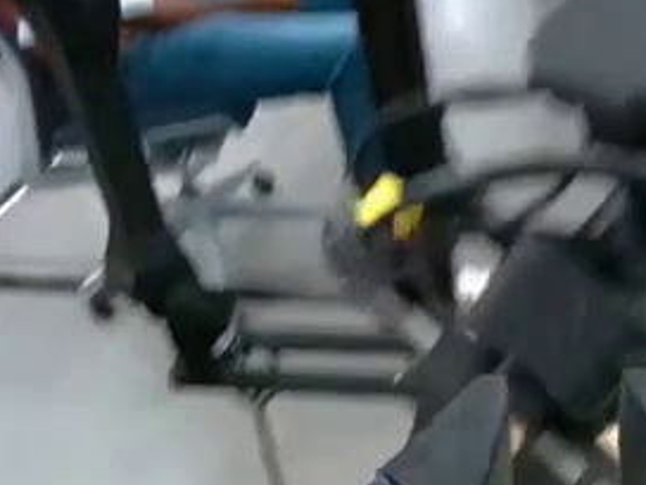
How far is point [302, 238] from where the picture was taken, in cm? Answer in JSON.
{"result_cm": 209.3}
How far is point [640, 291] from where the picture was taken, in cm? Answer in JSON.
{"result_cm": 25.6}
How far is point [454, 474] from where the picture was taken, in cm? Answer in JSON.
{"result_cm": 7.1}
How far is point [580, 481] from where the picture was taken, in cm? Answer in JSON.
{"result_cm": 24.4}
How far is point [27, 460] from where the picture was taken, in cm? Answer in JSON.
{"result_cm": 169.1}
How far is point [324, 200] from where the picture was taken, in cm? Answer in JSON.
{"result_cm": 222.5}
